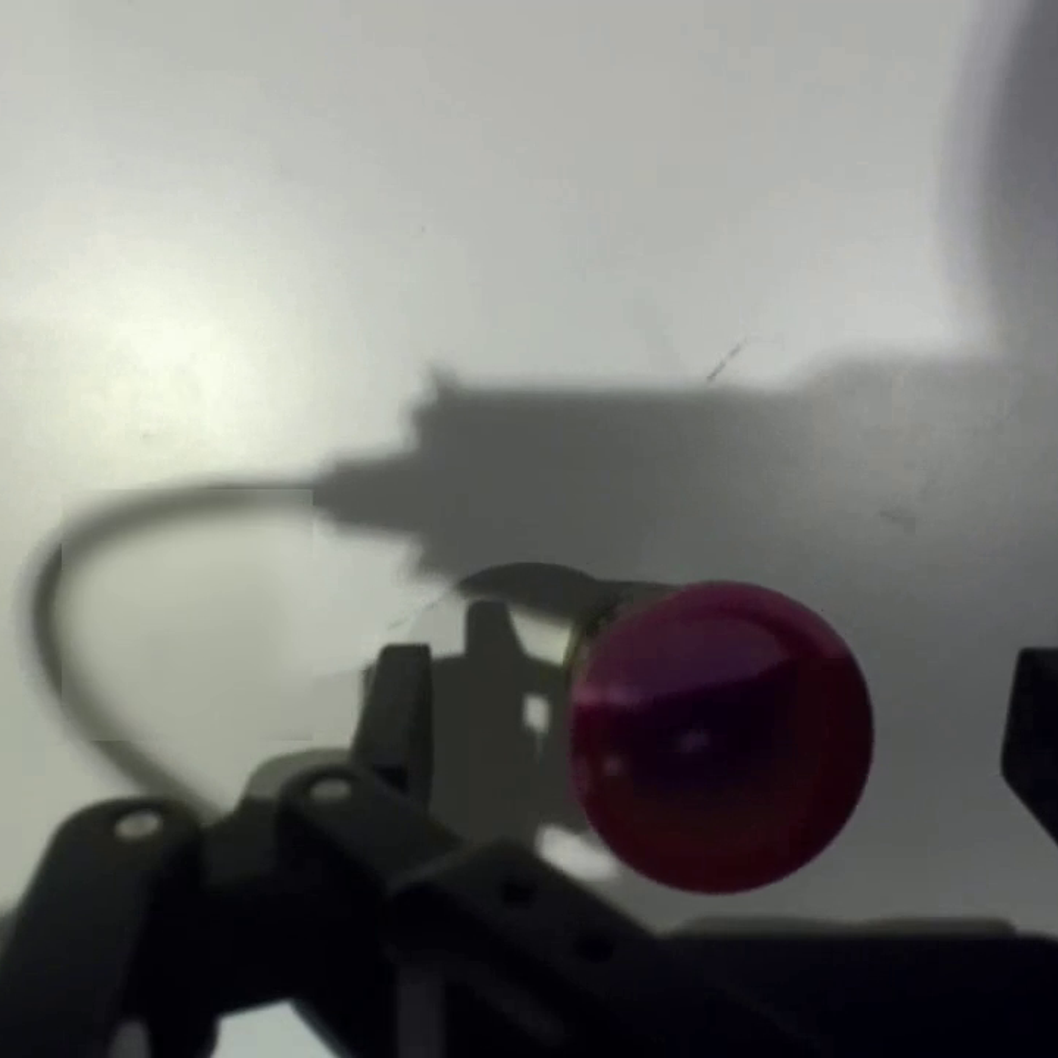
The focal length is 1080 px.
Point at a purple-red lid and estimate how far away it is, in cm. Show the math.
Location: (736, 778)
Opposite edges: (720, 582), (720, 892)
Size in the image = 892 − 582 = 310 px
True size ≈ 5.3 cm
Distance from the camera = focal length × true size ÷ size in the image = 1080 × 5.3 ÷ 310 = 18.5 cm
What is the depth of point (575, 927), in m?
0.087
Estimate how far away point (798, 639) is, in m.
0.184
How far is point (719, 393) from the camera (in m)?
0.227
